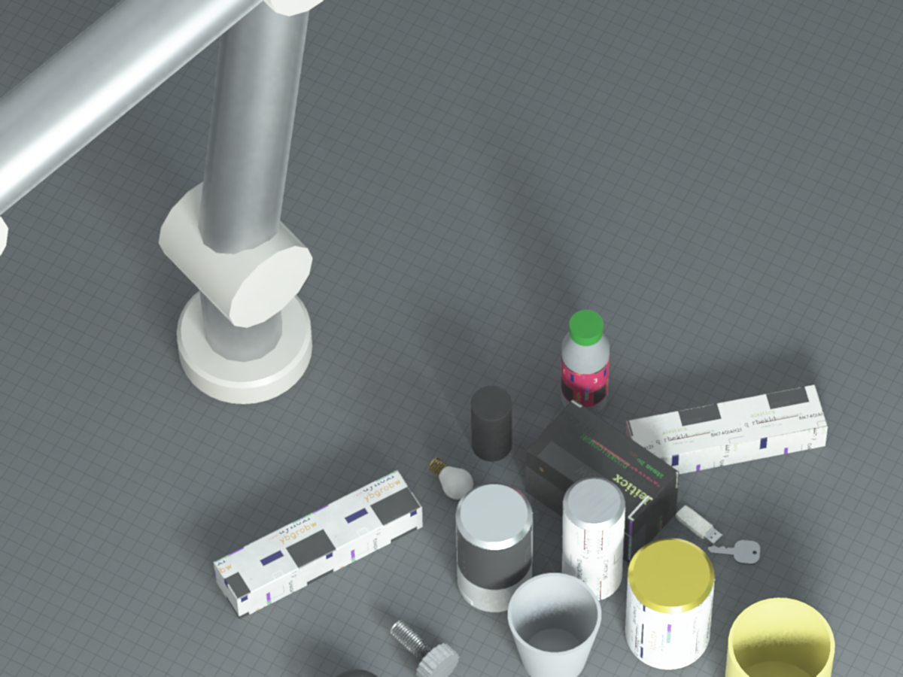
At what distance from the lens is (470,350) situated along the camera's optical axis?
3786 millimetres

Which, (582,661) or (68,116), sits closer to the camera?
(68,116)

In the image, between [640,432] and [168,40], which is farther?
[640,432]

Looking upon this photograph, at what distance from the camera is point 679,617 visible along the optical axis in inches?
138.69

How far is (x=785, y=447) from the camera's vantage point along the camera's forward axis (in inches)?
146.13

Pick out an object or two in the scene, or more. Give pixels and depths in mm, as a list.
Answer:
- bottle (585,362): 3671 mm
- cup (554,624): 3622 mm

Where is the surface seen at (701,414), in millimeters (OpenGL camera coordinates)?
(224, -68, -3704)

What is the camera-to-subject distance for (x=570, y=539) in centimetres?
356.7

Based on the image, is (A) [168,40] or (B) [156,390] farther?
(B) [156,390]

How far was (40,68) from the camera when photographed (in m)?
3.301

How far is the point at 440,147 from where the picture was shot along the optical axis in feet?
12.816

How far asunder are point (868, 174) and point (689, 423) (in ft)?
1.128

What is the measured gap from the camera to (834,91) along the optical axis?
3.935 m

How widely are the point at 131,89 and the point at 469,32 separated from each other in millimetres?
743

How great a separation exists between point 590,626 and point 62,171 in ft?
2.329

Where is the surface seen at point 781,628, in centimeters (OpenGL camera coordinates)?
(28.4, -25.0, -355.4)

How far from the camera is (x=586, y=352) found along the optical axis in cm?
366.4

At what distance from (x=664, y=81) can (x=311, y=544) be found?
2.029 ft
